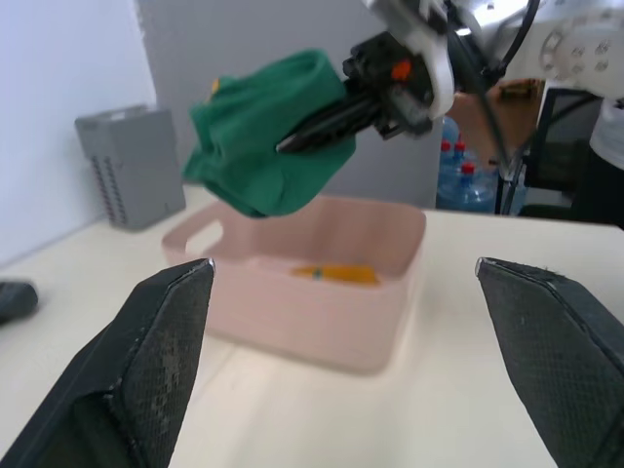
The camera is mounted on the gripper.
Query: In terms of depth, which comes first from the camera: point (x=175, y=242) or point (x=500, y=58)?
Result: point (x=500, y=58)
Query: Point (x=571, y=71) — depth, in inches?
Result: 11
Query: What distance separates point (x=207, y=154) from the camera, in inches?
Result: 10
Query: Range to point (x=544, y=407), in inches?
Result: 3
